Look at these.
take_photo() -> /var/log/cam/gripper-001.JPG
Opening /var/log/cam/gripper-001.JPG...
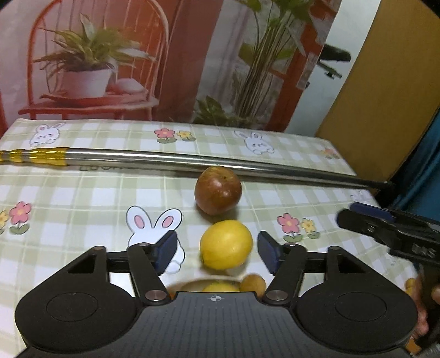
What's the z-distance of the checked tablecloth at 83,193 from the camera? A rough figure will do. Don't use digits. Twenty-four centimetres
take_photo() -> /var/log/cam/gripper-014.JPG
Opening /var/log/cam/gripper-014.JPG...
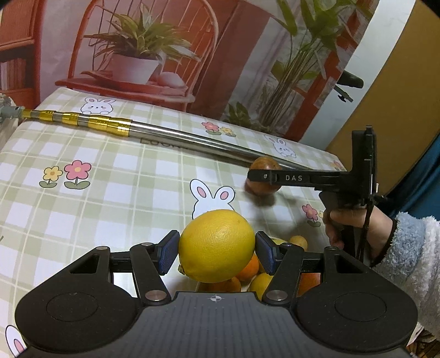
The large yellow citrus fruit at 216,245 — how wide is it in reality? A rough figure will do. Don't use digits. Five centimetres
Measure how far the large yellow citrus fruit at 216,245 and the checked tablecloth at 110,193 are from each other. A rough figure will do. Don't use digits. Eighteen centimetres
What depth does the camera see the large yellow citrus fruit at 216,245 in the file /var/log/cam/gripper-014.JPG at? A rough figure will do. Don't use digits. Twelve centimetres
